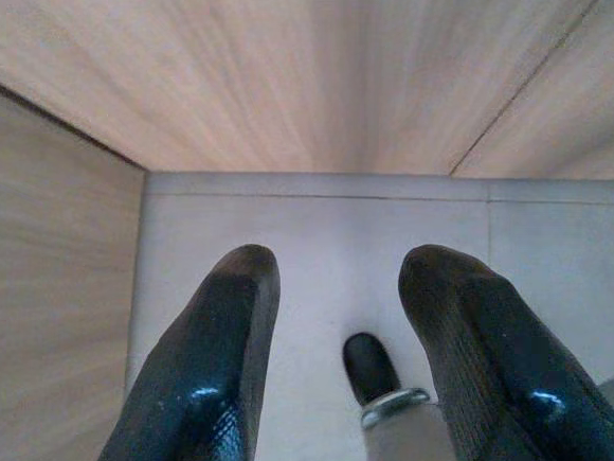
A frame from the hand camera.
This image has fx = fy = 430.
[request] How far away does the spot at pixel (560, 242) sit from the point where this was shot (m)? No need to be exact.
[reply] Estimated at 0.67 m.
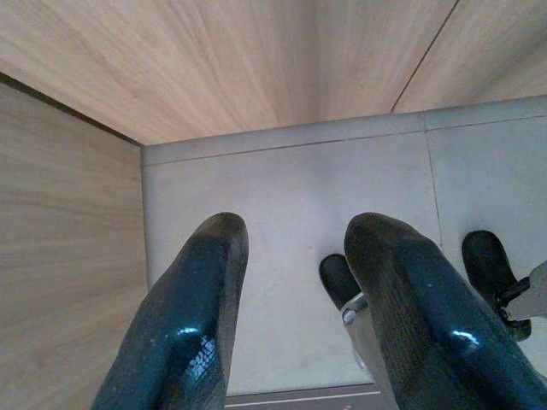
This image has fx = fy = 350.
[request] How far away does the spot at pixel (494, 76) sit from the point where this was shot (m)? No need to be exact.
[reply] Estimated at 0.52 m.
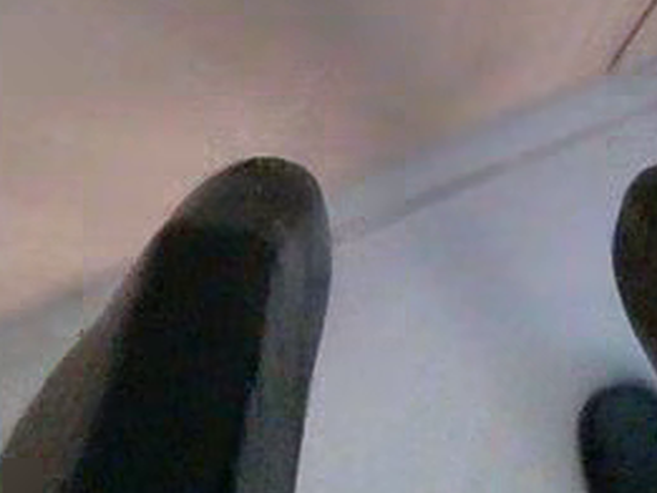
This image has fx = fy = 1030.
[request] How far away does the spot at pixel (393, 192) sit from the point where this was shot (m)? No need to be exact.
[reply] Estimated at 0.69 m.
